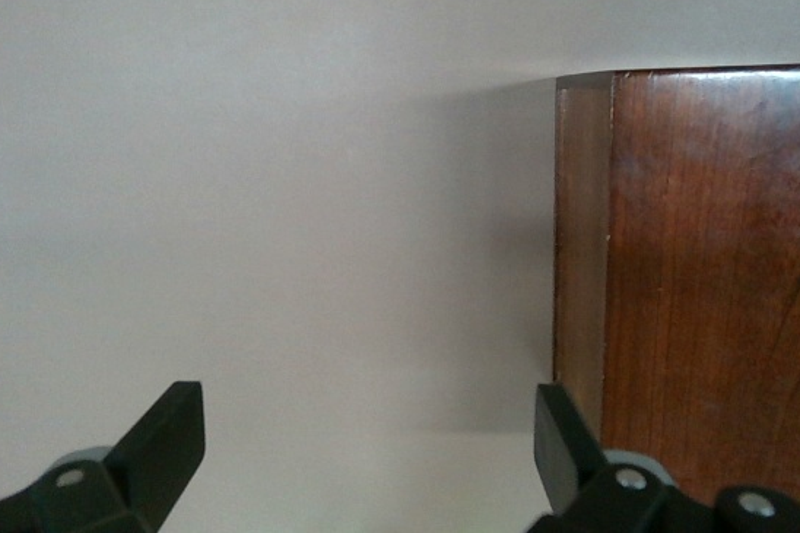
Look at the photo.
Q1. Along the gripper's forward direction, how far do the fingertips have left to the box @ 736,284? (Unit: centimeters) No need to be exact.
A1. Roughly 23 cm ahead of the tips.

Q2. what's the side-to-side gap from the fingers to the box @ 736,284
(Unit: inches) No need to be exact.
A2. I'd say 9 in to the right.

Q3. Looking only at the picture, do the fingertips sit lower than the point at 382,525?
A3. No.

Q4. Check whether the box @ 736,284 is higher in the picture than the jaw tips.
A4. Yes.

